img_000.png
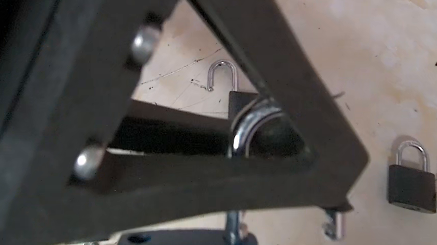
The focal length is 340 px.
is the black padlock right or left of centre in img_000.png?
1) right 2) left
1
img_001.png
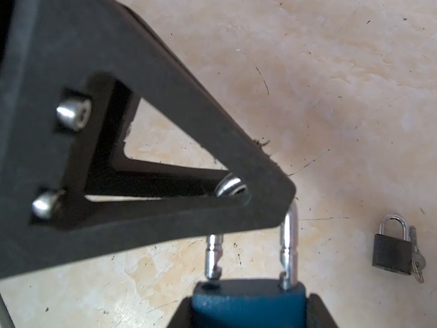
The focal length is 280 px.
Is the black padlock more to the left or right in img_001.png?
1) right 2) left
1
